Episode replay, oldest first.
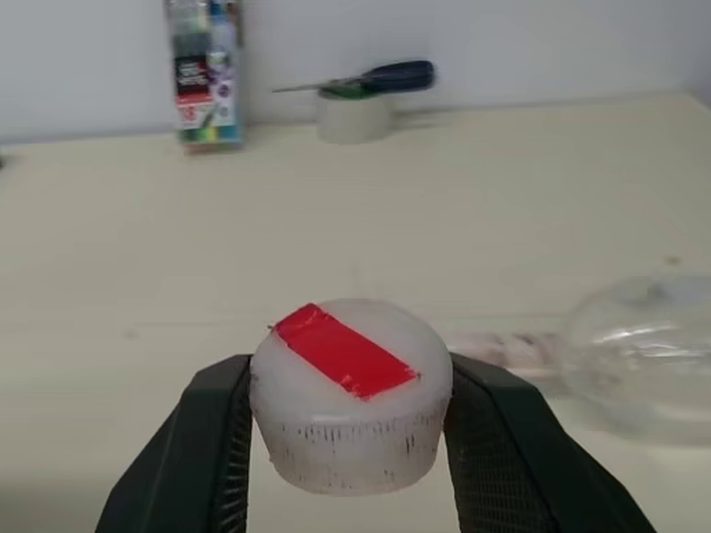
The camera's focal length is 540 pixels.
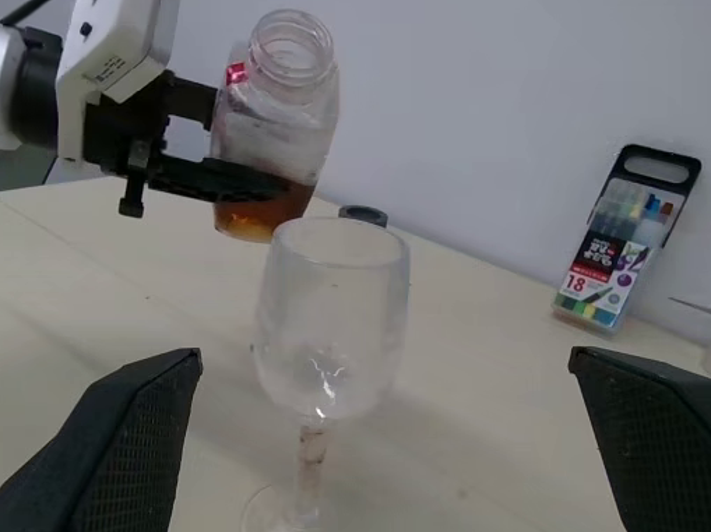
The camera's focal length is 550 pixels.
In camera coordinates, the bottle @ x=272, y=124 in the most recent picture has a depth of 10.1 inches.
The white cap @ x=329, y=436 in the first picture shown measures 1.3 inches across.
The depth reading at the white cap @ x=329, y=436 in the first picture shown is 3.2 inches.
